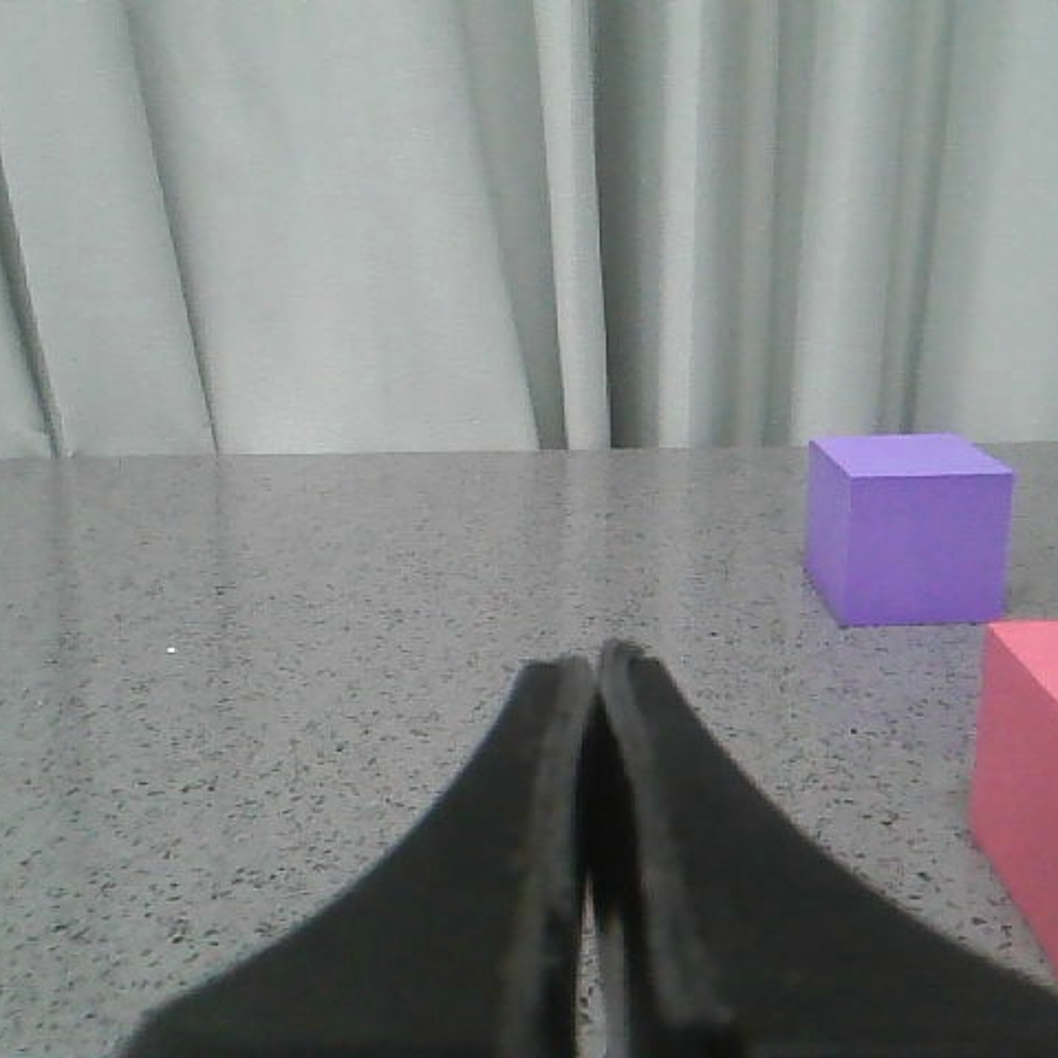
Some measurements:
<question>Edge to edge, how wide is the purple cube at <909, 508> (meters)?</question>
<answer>0.080 meters</answer>
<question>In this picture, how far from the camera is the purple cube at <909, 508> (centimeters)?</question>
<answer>39.9 centimeters</answer>
